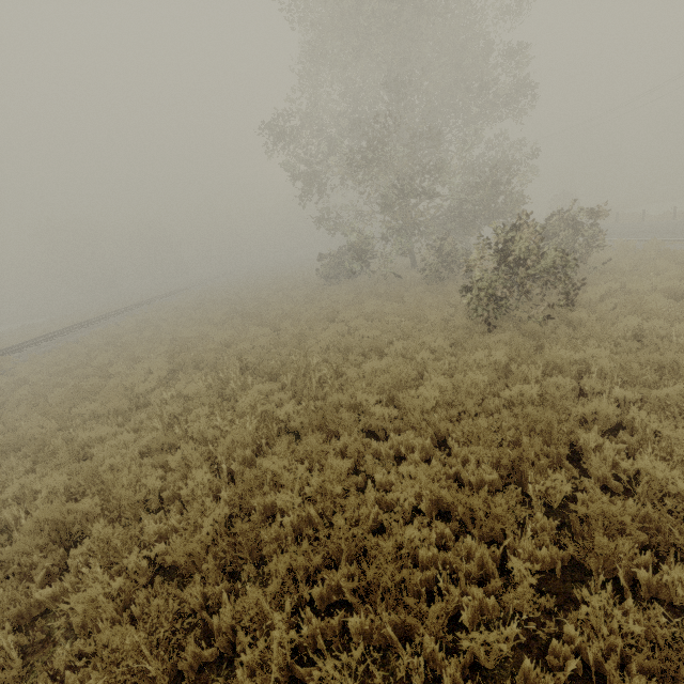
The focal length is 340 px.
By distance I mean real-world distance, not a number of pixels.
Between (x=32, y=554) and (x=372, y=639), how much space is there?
4999mm

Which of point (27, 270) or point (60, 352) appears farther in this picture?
point (27, 270)

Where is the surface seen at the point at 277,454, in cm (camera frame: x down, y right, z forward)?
(190, -109, 575)

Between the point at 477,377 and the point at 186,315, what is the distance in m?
21.7

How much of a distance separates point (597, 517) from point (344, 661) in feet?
9.73

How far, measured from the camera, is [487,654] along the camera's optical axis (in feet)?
10.2

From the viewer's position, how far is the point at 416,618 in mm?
3369

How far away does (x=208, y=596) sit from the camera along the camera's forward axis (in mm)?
4031

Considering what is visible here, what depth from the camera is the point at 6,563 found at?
16.5 feet

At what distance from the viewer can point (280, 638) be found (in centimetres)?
315

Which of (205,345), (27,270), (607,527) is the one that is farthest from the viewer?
(27,270)

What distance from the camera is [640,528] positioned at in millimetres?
3863

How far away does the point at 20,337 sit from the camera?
29.3 metres

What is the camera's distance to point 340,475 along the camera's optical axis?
5.46m

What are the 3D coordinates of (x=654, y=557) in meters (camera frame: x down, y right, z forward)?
(2.26, 3.29, 3.60)

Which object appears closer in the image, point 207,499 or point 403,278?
point 207,499

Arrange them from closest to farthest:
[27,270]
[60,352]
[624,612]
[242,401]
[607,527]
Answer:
[624,612] < [607,527] < [242,401] < [60,352] < [27,270]

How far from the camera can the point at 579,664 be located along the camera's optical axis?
280cm

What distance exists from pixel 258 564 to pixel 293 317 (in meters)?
13.0

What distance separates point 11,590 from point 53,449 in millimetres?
4386

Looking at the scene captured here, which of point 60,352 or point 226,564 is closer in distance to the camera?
point 226,564
